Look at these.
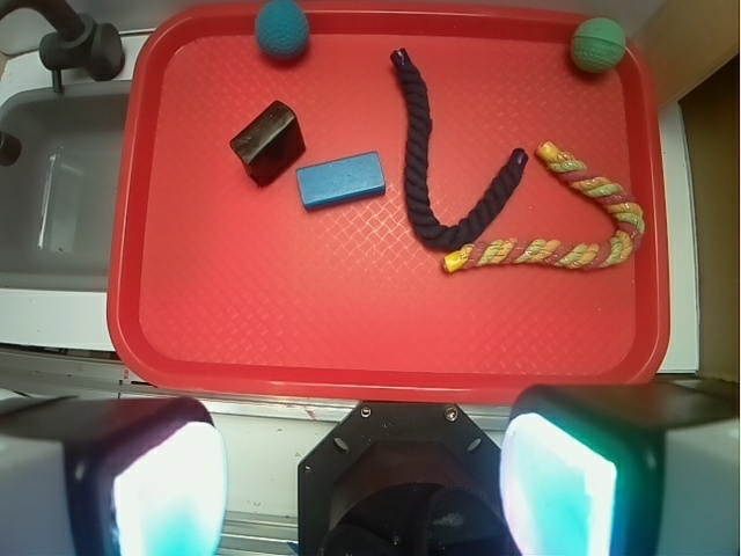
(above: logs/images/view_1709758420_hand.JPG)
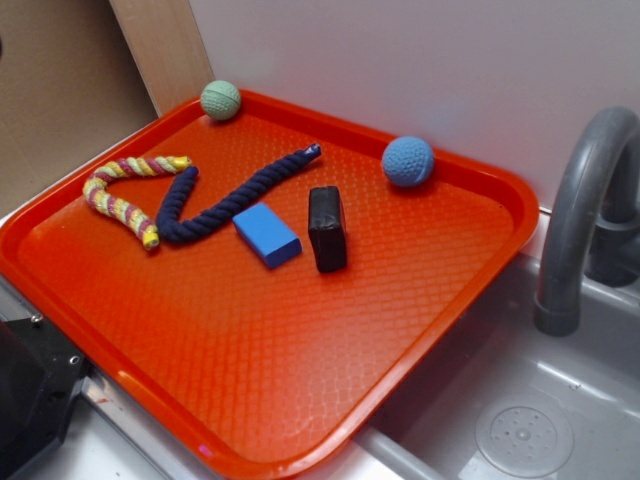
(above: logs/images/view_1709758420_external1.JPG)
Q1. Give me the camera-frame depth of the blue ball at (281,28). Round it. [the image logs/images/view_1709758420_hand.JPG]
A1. Somewhere near 28 cm.

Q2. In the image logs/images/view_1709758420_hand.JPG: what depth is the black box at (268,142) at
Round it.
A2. 26 cm, roughly.

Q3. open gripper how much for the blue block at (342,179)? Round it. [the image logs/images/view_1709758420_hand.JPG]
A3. Close to 3 cm.

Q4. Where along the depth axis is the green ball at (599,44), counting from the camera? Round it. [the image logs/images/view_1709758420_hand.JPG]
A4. About 27 cm from the camera.

